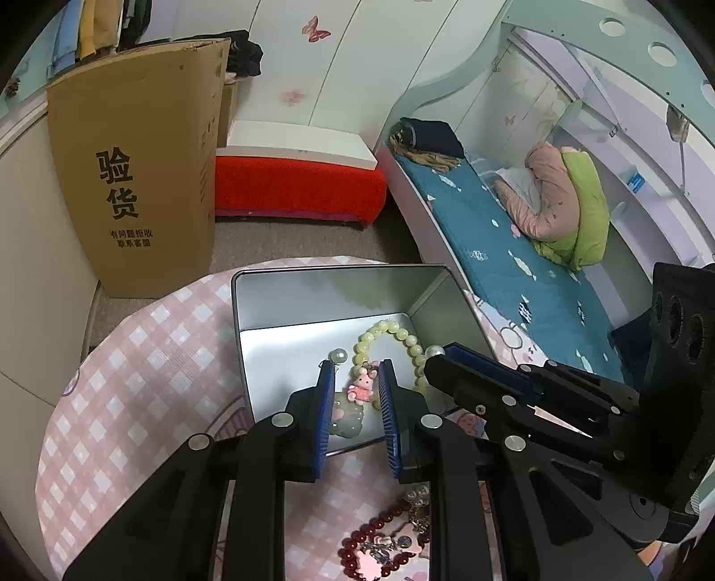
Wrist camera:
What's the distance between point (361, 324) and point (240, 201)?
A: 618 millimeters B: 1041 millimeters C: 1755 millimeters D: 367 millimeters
B: 1041 millimeters
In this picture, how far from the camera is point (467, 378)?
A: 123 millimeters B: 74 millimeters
A: 123 millimeters
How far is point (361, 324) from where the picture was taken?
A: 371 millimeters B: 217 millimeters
B: 217 millimeters
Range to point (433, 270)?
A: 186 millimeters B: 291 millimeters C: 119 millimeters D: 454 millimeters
A: 186 millimeters
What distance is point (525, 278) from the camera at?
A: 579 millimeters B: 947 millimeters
B: 947 millimeters
